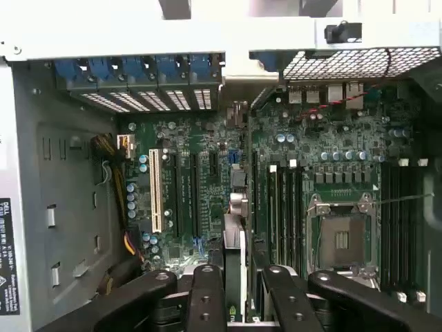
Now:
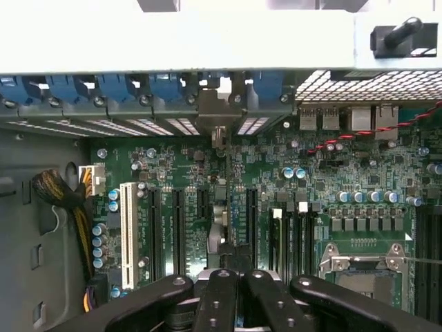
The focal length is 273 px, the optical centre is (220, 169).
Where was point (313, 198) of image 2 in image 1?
[301, 157]
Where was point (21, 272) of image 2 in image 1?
[86, 208]
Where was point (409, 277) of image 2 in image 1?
[377, 219]
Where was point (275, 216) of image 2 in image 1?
[271, 171]
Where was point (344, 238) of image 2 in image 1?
[325, 189]
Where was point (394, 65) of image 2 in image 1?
[339, 47]
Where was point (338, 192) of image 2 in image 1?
[320, 153]
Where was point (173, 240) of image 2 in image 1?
[190, 195]
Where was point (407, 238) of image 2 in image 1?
[374, 188]
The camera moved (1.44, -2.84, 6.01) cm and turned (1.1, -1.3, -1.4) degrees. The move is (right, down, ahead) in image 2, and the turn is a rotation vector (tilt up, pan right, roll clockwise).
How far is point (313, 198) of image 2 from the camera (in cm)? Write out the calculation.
Match in image 1: (301, 157)
Lens distortion: small
With the camera's turn undone = (301, 157) rotated by (-1.1, 1.3, 1.4) degrees = (308, 164)
Disparity in y = 164 - 198 = -34 px
Pixels from centre = 164 - 169 = -5 px
Depth = (focal length × move down - pixels from centre × move ahead) / disparity = (273 × (-2.84) - (-5) × 6.01) / (-34) = (-775.32 - (-30.05)) / (-34) = -745.27 / (-34) = 21.9 cm
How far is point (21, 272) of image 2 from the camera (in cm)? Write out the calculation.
Match in image 1: (86, 208)
Lens distortion: small
With the camera's turn undone = (86, 208) rotated by (-1.1, 1.3, 1.4) degrees = (92, 210)
Disparity in x = 92 - 21 = 71 px
Pixels from centre = 92 - 220 = -128 px
Depth = (focal length × move right - pixels from centre × move ahead) / disparity = (273 × 1.44 - (-128) × 6.01) / 71 = (393.12 - (-769.28)) / 71 = 1162.4 / 71 = 16.4 cm
